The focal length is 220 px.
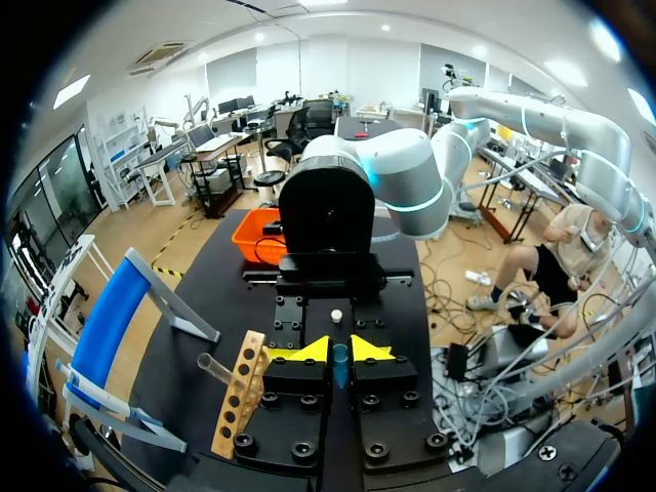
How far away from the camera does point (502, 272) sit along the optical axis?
3.680ft

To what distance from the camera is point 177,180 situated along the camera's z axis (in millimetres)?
2948

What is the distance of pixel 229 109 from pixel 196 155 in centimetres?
399.2

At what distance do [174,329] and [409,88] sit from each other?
5.324m

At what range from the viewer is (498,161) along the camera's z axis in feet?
5.509

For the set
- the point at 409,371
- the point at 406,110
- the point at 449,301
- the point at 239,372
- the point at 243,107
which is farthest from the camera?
the point at 243,107

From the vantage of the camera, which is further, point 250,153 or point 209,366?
point 250,153

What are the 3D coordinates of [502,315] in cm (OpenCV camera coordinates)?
(124.3, 44.4, 127.0)

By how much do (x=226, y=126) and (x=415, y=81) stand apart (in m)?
4.368

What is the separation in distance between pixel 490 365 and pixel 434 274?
86.8 cm

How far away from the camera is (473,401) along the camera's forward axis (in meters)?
0.779

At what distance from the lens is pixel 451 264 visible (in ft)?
5.335

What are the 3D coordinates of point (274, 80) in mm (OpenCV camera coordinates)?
(-1487, -4051, 3616)

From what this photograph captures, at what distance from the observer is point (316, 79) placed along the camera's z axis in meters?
3.560

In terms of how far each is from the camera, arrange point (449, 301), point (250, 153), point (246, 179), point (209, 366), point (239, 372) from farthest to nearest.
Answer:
1. point (250, 153)
2. point (246, 179)
3. point (449, 301)
4. point (239, 372)
5. point (209, 366)

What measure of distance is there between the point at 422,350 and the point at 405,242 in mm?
346

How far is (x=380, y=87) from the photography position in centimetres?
357.9

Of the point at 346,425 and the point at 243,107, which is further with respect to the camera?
the point at 243,107

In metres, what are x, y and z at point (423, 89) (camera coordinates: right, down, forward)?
(1.867, -3.681, 3.477)

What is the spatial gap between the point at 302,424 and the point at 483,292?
1.782 metres

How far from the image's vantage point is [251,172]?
2828mm

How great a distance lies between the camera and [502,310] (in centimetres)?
130.2
